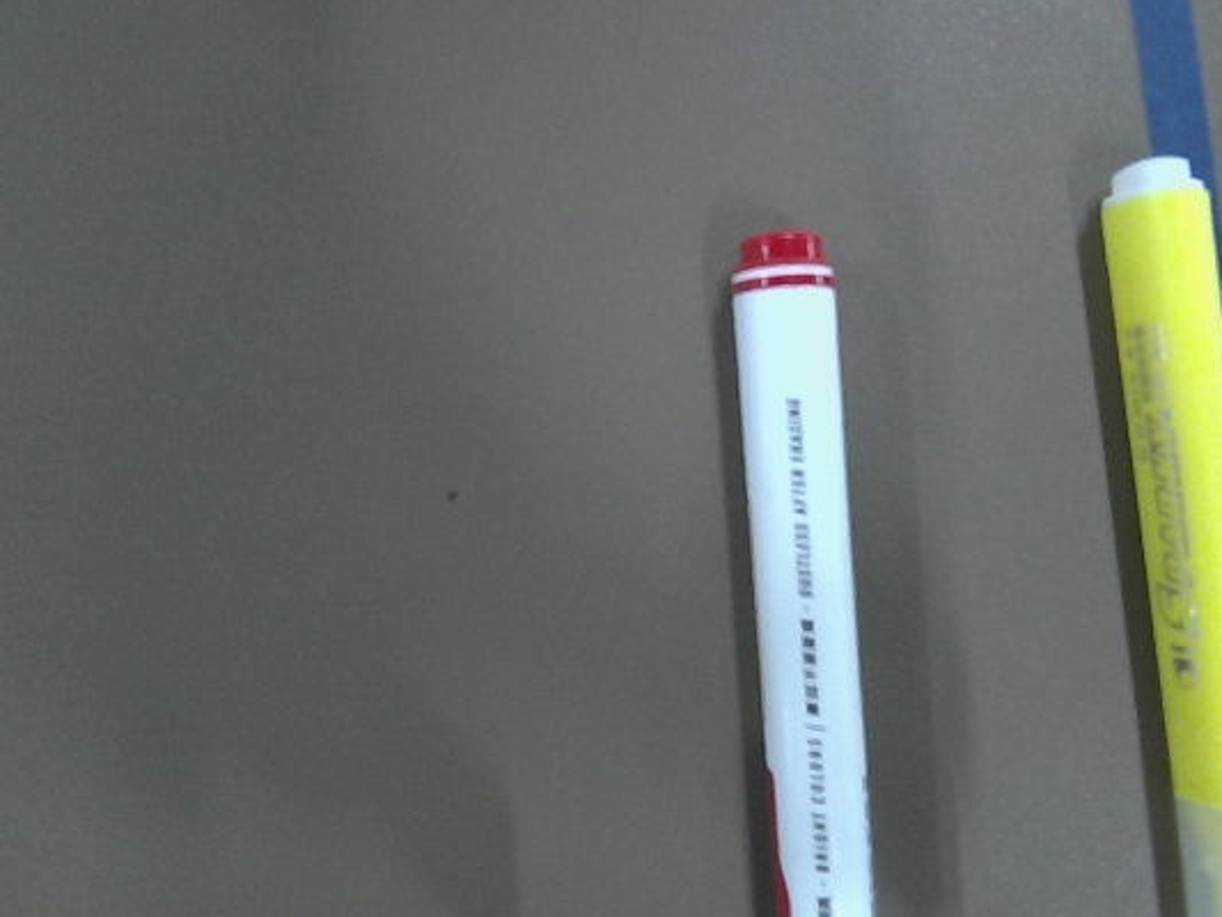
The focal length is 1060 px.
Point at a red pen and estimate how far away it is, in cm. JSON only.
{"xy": [805, 636], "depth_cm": 15.9}
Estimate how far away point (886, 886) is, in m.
0.172
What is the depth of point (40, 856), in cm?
16.9
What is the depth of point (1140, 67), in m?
0.175
